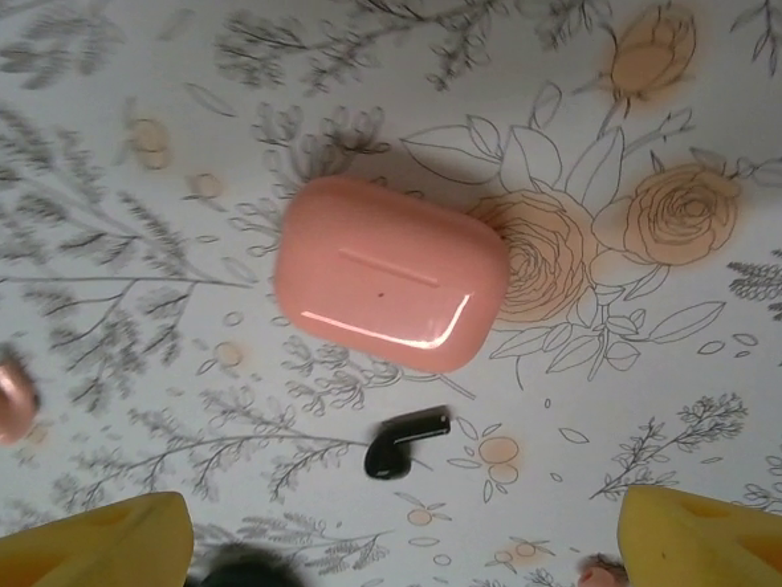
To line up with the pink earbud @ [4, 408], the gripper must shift left.
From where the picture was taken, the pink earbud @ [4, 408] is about 0.188 meters away.
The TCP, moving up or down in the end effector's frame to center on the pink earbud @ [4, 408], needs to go 0.039 meters down.
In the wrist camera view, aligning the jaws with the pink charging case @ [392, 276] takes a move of 0.002 meters left and 0.027 meters up.
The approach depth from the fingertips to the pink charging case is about 0.048 meters.
